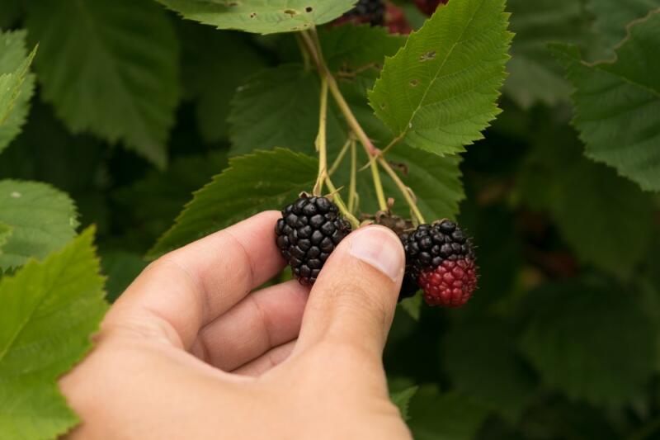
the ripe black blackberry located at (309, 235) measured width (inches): 1
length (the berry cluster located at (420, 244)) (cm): 5
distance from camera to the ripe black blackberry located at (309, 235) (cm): 32
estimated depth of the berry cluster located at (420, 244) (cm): 32
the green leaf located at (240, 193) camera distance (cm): 34
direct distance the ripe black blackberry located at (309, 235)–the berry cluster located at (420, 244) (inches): 1
